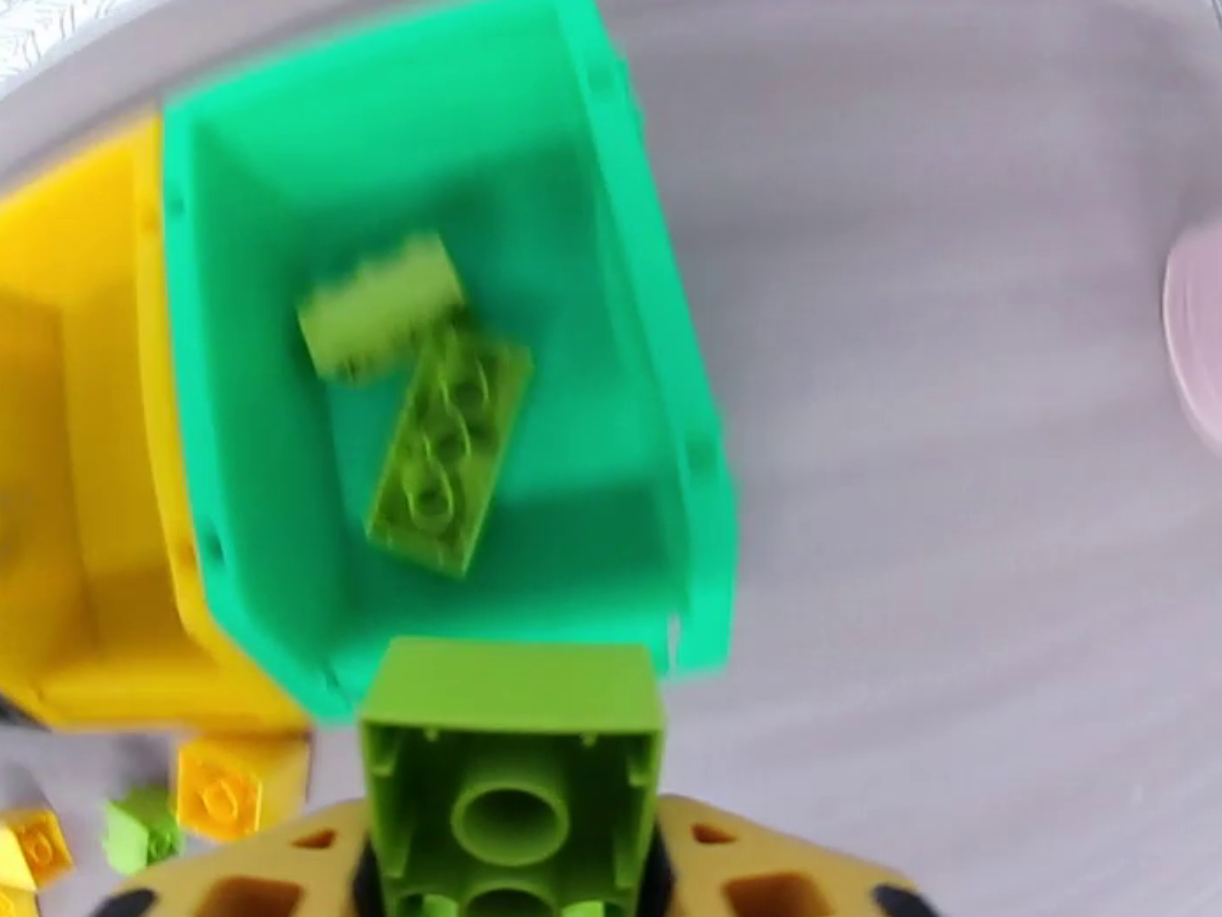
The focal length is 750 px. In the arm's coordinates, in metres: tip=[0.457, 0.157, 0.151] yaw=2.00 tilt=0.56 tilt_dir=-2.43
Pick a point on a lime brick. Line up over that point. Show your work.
Lime brick: pixel (510, 765)
Going straight down, the gripper lands at: (543, 832)
Gap right in the image ≈ -0.001 m
Gap up in the image ≈ 0.018 m
Image right, in the arm's axes = (cos(yaw), sin(yaw)) = (cos(2.00), sin(2.00)) = (-0.416, 0.909)
Image up, in the arm's axes = (-sin(yaw), cos(yaw)) = (-0.909, -0.416)
Move = gap right × image right + gap up × image up = -0.001 × (-0.416, 0.909) + 0.018 × (-0.909, -0.416) = (-0.016, -0.008) m
Goal = tip + move = (0.457, 0.157) + (-0.016, -0.008) = (0.441, 0.149) m
Distance to move = √((-0.016)² + (-0.008)²) = 0.018 m
Already lined up (within 0.02 m)? 0.018 < 0.02, so yes
